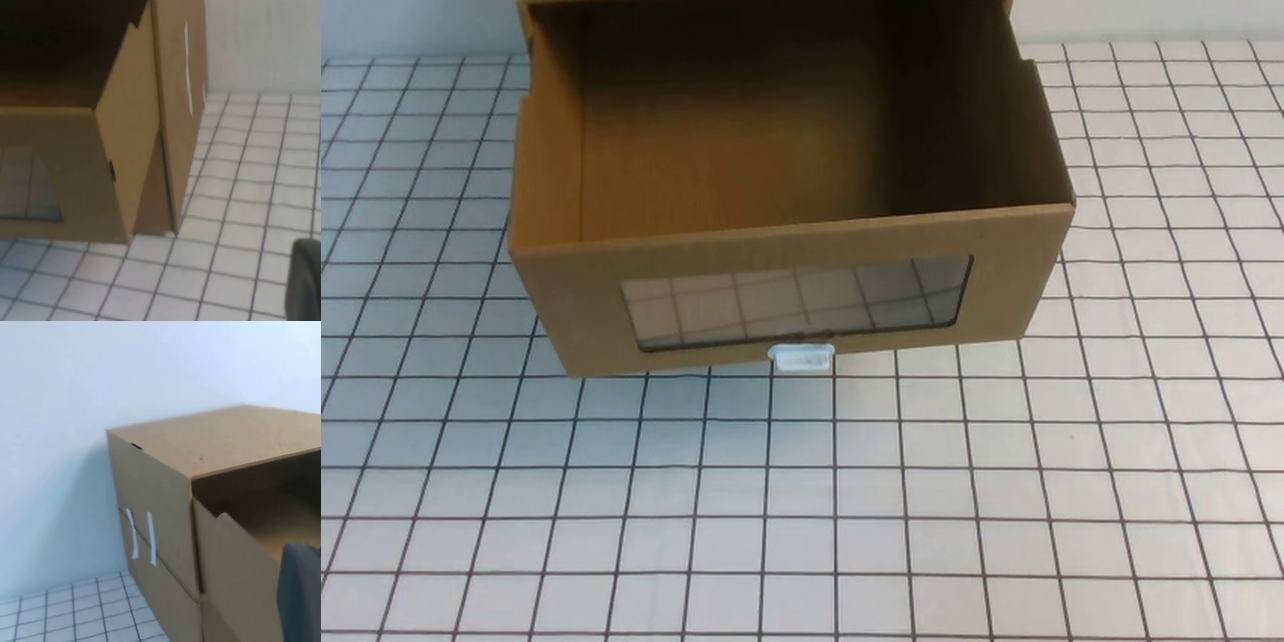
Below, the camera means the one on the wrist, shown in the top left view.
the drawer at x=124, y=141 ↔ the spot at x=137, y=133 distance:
1.4 inches
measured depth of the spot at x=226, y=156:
26.7 inches
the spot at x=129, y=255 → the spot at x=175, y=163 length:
4.5 inches
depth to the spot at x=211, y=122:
29.6 inches
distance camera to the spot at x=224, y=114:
30.2 inches
